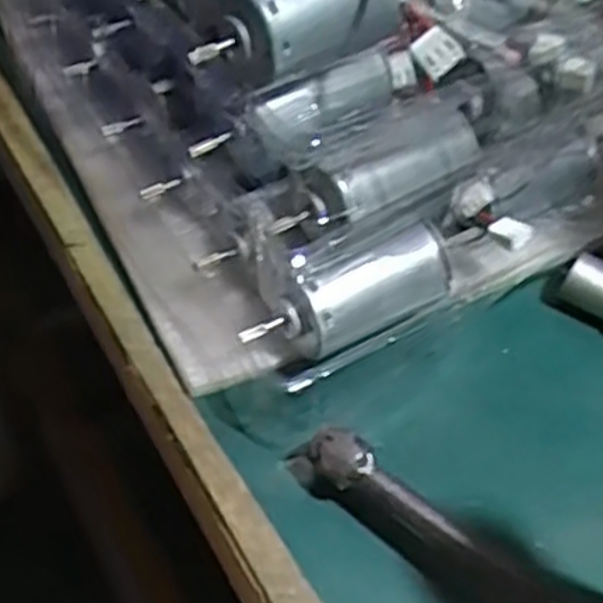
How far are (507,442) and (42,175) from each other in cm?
25.9

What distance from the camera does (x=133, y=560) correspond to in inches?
45.02

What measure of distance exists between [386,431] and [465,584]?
7.0cm

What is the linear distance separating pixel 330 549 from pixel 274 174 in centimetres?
15.3

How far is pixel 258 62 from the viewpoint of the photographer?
335 mm

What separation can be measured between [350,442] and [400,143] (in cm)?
12.0

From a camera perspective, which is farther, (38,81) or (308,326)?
(38,81)

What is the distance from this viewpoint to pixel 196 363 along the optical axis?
1.230 feet

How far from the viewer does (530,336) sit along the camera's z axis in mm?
413

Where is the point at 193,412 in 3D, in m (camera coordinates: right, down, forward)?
(-0.045, 0.046, 0.366)

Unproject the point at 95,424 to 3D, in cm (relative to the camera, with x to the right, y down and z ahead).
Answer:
(-23.5, 14.0, 99.4)

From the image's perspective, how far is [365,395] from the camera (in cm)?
36.9

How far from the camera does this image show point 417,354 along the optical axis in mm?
383

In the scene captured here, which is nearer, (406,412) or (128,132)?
(406,412)

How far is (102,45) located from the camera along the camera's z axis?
41.6 centimetres

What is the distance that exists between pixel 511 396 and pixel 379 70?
0.151m

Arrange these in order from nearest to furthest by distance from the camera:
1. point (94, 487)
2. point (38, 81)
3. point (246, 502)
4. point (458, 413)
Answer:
point (246, 502) → point (458, 413) → point (38, 81) → point (94, 487)

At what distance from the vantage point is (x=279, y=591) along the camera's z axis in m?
0.323

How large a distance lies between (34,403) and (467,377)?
65.6cm

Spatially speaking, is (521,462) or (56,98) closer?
(521,462)

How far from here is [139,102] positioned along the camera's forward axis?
0.423m

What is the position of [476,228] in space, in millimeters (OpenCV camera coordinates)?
(78, -32, 403)

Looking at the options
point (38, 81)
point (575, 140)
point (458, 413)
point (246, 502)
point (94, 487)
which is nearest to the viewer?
point (246, 502)
